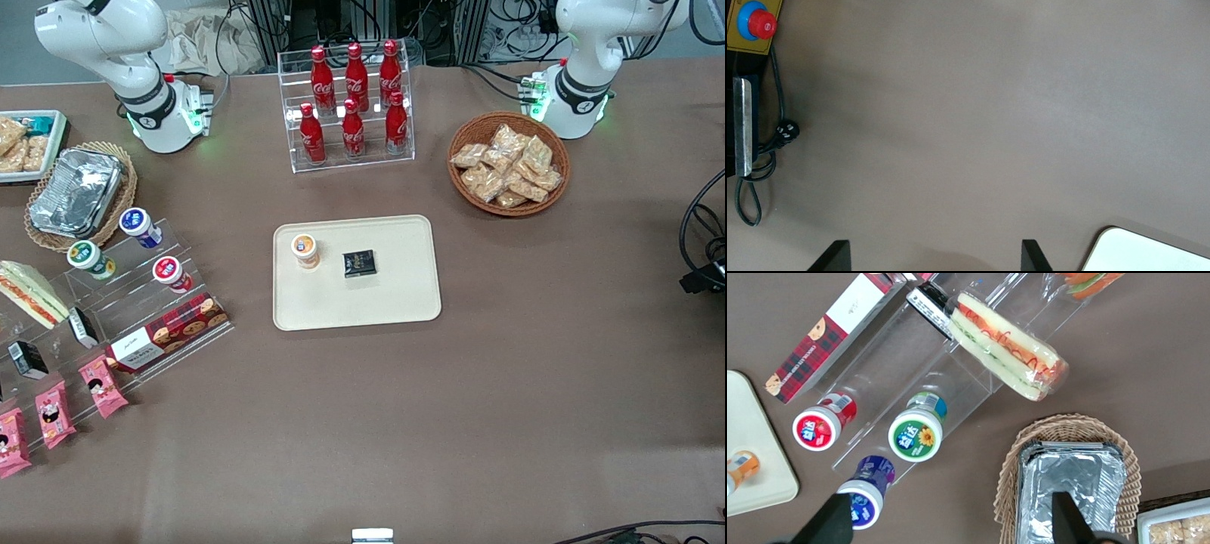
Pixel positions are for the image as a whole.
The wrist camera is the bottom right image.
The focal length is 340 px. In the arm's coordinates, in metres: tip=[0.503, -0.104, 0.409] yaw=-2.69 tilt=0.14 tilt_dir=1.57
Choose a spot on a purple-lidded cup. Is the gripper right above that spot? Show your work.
Purple-lidded cup: pixel (866, 492)
Where the gripper would land: (987, 345)
Gap right in the image: about -0.134 m
Gap up in the image: about -0.134 m
Image right, in the arm's axes = (cos(yaw), sin(yaw)) = (cos(-2.69), sin(-2.69)) = (-0.900, -0.436)
Image up, in the arm's axes = (-sin(yaw), cos(yaw)) = (0.436, -0.900)
Move = gap right * image right + gap up * image up = -0.134 * (-0.900, -0.436) + (-0.134) * (0.436, -0.900) = (0.062, 0.179) m
Goal = tip + move = (0.503, -0.104) + (0.062, 0.179) = (0.565, 0.075) m
Length of the move = sqrt(0.062^2 + 0.179^2) = 0.189 m
Lined up (within 0.02 m)? 0.189 >= 0.02, so no
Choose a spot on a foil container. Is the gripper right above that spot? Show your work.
Foil container: pixel (1069, 471)
Where the gripper would land: (987, 345)
Gap right in the image: about 0.131 m
Gap up in the image: about -0.197 m
Image right, in the arm's axes = (cos(yaw), sin(yaw)) = (cos(-2.69), sin(-2.69)) = (-0.900, -0.436)
Image up, in the arm's axes = (-sin(yaw), cos(yaw)) = (0.436, -0.900)
Move = gap right * image right + gap up * image up = 0.131 * (-0.900, -0.436) + (-0.197) * (0.436, -0.900) = (-0.204, 0.120) m
Goal = tip + move = (0.503, -0.104) + (-0.204, 0.120) = (0.299, 0.016) m
Length of the move = sqrt((-0.204)^2 + 0.120^2) = 0.237 m
Lined up (within 0.02 m)? 0.237 >= 0.02, so no
